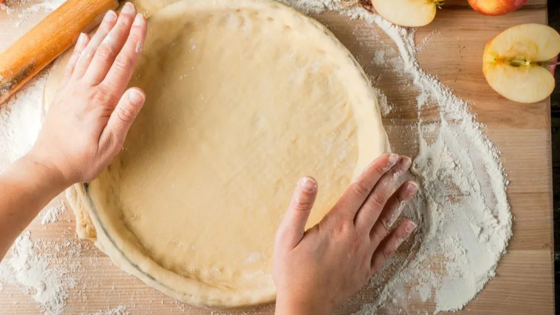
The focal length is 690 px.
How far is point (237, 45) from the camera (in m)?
0.64
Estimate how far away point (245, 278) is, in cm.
63.2
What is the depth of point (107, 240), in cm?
60.8
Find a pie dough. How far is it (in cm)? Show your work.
Position in the image: (229, 147)
Opposite edges: (144, 280), (309, 19)
Size in pixels = √((309 - 144)² + (280 - 19)²) = 309 px
True size ≈ 28.6 cm
Distance from the camera = focal length × true size / size in pixels = 690 × 28.6 / 309 = 63.9 cm
